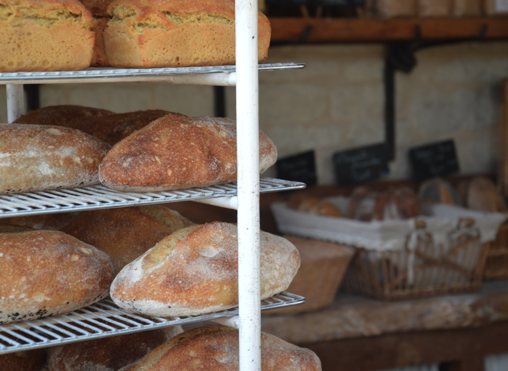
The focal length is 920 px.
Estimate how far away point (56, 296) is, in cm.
138.7
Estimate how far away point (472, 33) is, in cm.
229.2
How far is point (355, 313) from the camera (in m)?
2.118
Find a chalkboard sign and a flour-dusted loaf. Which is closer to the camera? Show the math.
Chalkboard sign: pixel (360, 164), depth ≈ 245.2 cm
Flour-dusted loaf: pixel (199, 272), depth ≈ 138.8 cm
Comparison: 138.8 < 245.2
Closer to the camera: flour-dusted loaf
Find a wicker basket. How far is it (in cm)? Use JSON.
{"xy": [421, 266], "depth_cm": 214.4}
